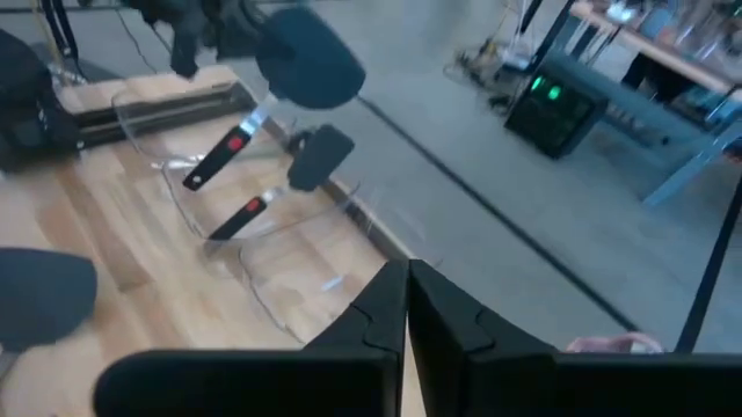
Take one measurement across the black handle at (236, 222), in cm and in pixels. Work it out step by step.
Real size ≈ 8.9 cm
Opposite edges: (216, 240), (263, 200)
Apparent size = √((263 − 216)² + (240 − 200)²) = 62 px
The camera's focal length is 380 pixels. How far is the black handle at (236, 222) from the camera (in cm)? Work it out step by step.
Depth = focal length × real size / apparent size = 380 × 8.9 / 62 = 54.5 cm
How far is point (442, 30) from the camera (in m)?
3.90
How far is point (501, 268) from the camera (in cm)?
191.0
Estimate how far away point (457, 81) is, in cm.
322.3
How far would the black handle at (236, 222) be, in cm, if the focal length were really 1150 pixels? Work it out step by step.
Depth = focal length × real size / apparent size = 1150 × 8.9 / 62 = 165.1 cm
